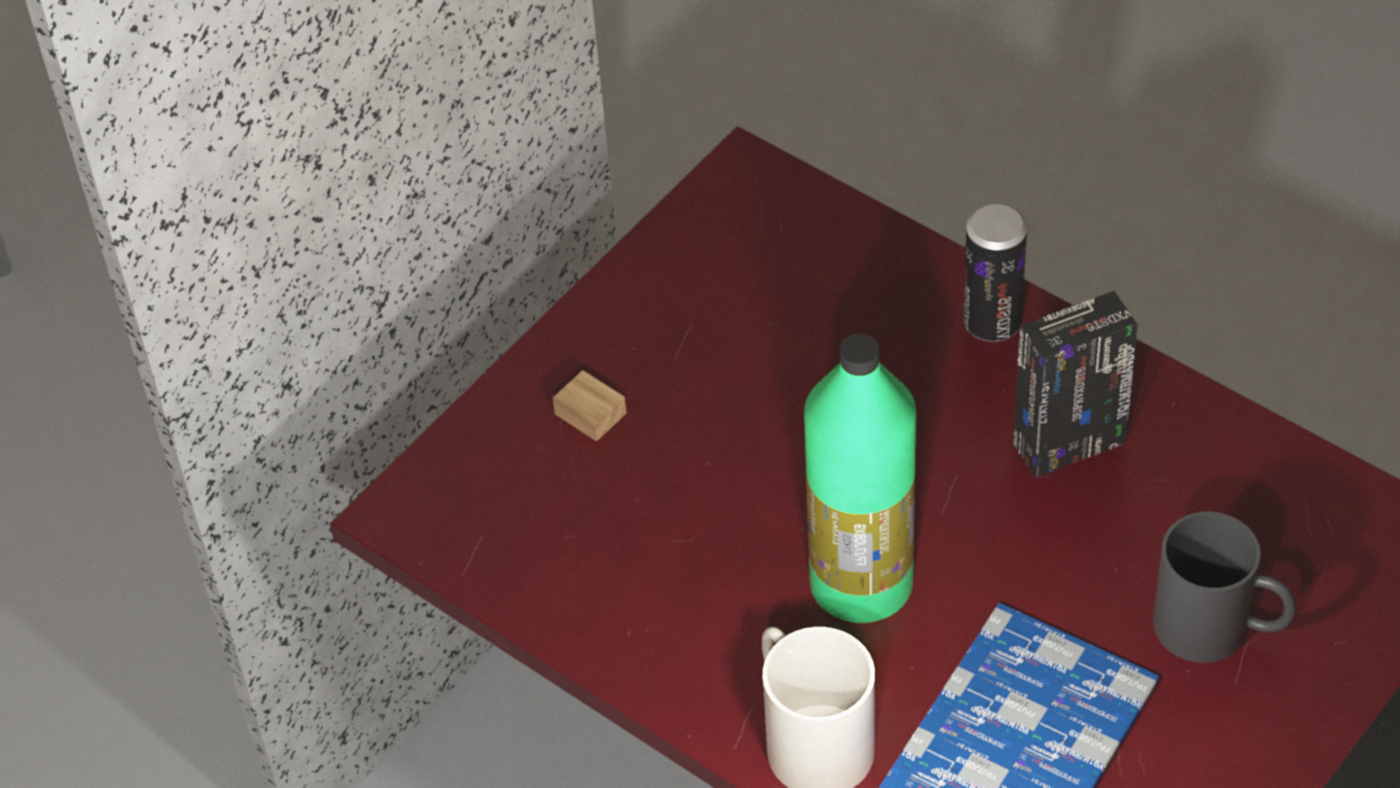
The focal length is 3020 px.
What's the camera depth reading for the mug located at column 818, row 690? 247 cm
From the block located at column 589, row 405, how far is the mug located at column 818, row 690? 36 cm
distance from camera to the bottle located at column 860, row 486? 240 cm
